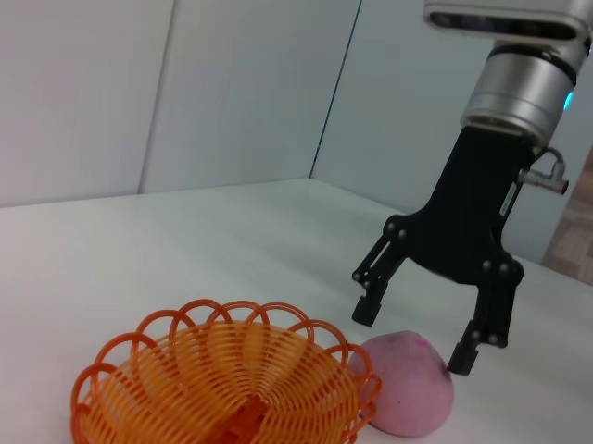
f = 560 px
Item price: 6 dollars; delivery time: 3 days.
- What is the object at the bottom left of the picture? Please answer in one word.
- Basket
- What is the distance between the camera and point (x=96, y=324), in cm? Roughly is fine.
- Around 35 centimetres
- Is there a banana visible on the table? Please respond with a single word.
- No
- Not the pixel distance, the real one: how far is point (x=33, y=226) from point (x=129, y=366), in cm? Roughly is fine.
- Around 24 centimetres
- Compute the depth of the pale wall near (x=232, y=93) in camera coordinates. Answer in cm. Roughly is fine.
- Around 66 centimetres
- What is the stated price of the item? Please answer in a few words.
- 6 dollars
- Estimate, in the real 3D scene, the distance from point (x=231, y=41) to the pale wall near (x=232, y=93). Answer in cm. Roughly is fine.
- Around 6 centimetres
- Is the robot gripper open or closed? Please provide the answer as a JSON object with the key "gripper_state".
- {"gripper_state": "open"}
